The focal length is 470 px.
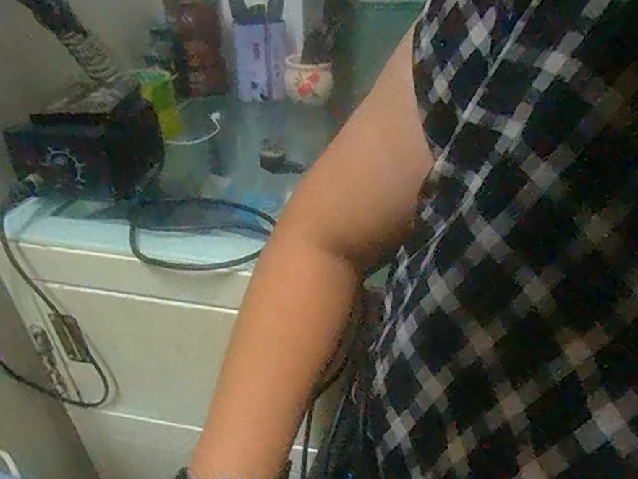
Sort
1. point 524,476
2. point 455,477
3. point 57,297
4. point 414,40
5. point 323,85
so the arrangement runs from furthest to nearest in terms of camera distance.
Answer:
1. point 323,85
2. point 57,297
3. point 414,40
4. point 455,477
5. point 524,476

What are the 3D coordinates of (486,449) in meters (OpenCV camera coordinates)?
(0.056, 0.070, 0.158)

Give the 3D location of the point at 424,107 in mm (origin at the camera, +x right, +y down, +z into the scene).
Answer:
(53, -66, 239)

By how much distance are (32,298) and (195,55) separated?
19.27 inches

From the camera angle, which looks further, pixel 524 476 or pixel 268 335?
pixel 268 335

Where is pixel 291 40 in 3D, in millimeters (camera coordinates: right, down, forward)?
(-49, -357, 853)

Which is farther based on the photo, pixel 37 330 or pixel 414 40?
pixel 37 330

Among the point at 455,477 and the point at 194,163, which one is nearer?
the point at 455,477

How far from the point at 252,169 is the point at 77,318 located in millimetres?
508

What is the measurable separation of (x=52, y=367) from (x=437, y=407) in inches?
23.96

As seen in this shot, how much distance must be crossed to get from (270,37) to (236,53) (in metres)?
0.06

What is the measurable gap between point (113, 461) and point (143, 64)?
2.039ft

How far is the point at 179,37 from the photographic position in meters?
0.81

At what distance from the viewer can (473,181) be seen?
0.687 feet

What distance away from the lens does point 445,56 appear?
0.22m

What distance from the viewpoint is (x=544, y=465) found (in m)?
0.14

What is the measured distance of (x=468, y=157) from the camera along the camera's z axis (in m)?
0.21

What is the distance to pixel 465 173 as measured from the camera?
0.697 feet

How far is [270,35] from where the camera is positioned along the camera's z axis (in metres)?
0.83

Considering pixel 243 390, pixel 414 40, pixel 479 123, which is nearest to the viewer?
pixel 479 123

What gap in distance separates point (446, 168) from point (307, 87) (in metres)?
0.64

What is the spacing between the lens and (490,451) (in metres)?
0.16

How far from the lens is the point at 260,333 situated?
30.6 centimetres
